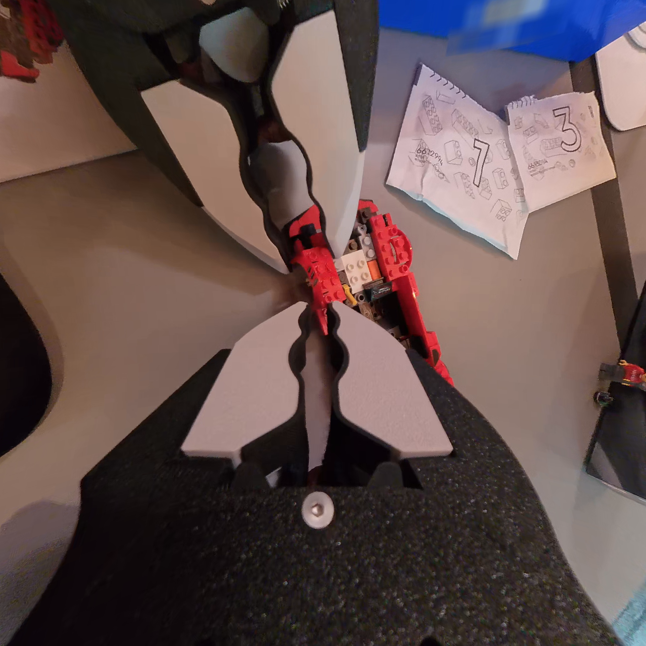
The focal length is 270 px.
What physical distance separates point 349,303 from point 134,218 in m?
0.123

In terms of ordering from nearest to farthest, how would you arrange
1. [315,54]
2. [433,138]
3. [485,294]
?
[315,54] < [433,138] < [485,294]

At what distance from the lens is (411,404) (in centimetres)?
7.4

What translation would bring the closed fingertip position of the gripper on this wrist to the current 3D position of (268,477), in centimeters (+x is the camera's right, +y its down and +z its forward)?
(-3.1, 10.4, 2.2)

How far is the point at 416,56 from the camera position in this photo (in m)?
0.194

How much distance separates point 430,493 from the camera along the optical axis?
0.056m

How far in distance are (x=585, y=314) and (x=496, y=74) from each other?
231mm

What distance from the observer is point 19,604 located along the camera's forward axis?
0.129 meters

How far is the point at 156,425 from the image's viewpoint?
6.9cm

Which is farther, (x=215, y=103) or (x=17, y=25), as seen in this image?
(x=17, y=25)

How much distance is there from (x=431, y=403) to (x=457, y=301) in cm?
16.3

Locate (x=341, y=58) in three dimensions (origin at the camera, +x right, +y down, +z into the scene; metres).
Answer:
(0.006, -0.088, 0.090)

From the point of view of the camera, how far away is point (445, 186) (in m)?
0.197

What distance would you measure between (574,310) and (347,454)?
0.305 meters

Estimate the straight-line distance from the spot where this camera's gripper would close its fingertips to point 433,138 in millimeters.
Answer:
155

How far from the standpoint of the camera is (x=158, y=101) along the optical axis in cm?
9.3

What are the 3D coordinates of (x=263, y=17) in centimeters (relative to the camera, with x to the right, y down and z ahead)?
(-1.8, -9.3, 8.2)

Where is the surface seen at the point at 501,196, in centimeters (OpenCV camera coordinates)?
(14.5, -10.2, 21.9)

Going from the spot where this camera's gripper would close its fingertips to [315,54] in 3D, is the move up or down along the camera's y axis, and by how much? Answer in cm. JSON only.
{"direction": "up", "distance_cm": 7.9}

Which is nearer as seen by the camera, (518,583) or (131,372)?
(518,583)

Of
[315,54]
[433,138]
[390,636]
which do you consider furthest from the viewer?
[433,138]

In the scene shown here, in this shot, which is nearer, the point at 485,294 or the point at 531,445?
the point at 485,294

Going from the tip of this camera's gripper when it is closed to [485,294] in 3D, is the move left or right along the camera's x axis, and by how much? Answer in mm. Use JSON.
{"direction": "right", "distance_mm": 135}

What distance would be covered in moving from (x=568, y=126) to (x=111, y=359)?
0.390m

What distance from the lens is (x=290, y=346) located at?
0.096 metres

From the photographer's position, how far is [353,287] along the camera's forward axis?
0.166 m

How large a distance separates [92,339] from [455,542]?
0.549 feet
